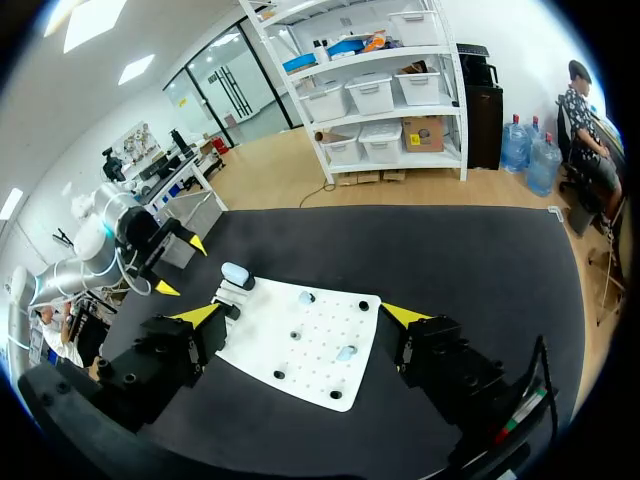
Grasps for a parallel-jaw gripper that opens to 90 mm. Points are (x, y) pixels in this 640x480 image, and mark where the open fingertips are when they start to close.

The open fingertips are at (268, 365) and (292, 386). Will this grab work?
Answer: Yes

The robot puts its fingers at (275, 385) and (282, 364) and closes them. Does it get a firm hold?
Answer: Yes

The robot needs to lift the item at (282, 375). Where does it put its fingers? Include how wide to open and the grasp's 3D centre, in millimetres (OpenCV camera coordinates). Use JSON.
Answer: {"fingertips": [[276, 386], [284, 364]], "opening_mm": 33, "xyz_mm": [-35, 185, 230]}

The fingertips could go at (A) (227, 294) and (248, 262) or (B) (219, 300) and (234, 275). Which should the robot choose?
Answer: A

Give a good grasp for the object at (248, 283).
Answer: [[234, 291], [248, 268]]

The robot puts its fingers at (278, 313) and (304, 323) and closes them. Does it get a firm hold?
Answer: No

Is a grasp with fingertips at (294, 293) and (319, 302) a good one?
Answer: Yes

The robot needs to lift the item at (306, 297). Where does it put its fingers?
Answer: [[301, 307], [311, 287]]

